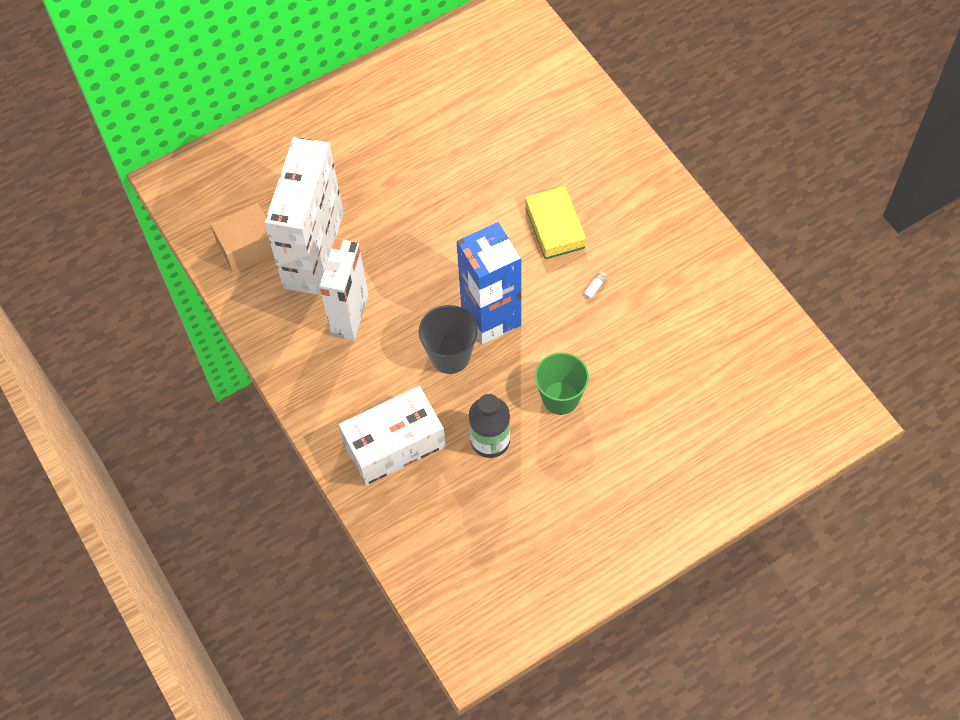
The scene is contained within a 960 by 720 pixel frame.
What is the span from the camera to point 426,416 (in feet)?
7.053

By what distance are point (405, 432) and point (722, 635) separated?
1.107 metres

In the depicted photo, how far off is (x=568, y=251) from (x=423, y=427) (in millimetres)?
405

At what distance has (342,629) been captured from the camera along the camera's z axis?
9.787 feet

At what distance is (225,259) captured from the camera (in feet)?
7.741

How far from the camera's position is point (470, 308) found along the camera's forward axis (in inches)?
88.23

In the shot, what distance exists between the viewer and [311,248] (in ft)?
7.304

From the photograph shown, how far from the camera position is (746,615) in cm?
297.6

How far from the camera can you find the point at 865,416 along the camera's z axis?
2.209 m

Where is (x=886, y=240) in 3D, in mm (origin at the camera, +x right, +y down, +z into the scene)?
(927, -273, 3361)

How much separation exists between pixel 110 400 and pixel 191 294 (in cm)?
52.0

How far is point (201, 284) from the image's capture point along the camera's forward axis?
7.676 feet

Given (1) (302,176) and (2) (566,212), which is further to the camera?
(2) (566,212)

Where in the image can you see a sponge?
(555, 222)

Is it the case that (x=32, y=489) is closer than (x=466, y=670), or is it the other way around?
(x=466, y=670)

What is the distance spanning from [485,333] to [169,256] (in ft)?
2.421

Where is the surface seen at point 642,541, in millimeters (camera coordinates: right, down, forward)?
(235, 262, 2129)
